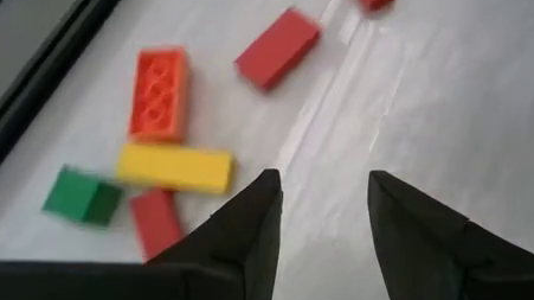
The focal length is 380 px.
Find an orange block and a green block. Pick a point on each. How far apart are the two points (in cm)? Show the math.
Orange block: at (160, 95), depth ≈ 26.6 cm
Green block: at (83, 198), depth ≈ 23.4 cm
Difference in the image plane ≈ 7.6 cm
Depth difference = 26.6 - 23.4 = 3.2 cm
Straight-line distance = √(difference in the image plane² + depth difference²) = √(7.6² + 3.2²) = 8.2 cm
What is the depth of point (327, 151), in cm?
25.9
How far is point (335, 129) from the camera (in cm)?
26.3
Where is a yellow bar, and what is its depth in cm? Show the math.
Pixel: (173, 166)
Edge pixels: (120, 160), (229, 173)
Apparent size = √((229 - 120)² + (173 - 160)²) = 110 px
Physical size ≈ 7.4 cm
Depth = focal length × physical size / apparent size = 380 × 7.4 / 110 = 25.6 cm
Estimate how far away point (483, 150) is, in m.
0.248
